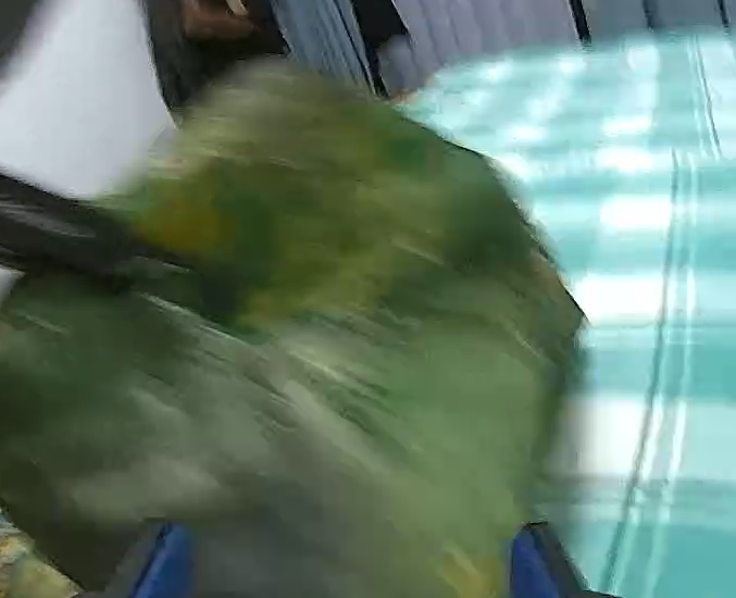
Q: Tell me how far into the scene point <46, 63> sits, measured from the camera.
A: 2.07 meters
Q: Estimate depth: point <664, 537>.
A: 0.27 meters
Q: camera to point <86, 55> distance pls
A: 2.22 meters
